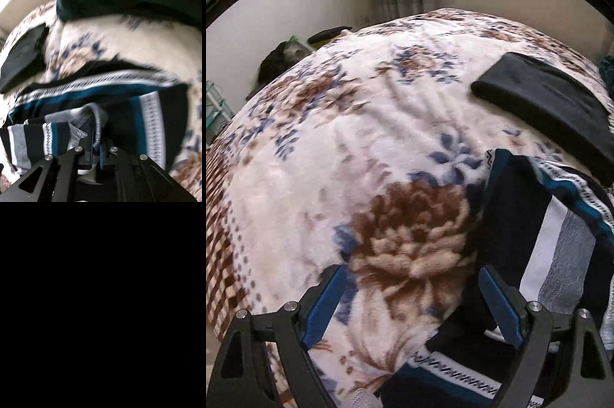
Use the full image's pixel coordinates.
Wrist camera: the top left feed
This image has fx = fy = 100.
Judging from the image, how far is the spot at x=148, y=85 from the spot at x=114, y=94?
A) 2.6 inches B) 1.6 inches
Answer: A)
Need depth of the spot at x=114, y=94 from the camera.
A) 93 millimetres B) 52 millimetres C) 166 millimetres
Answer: C)
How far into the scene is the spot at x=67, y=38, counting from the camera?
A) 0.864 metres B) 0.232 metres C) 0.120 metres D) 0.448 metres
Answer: B)
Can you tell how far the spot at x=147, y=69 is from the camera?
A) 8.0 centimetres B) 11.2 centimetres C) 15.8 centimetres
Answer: C)
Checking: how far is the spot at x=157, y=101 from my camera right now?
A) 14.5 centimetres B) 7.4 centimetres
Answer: A)
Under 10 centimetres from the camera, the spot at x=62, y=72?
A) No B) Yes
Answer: A)
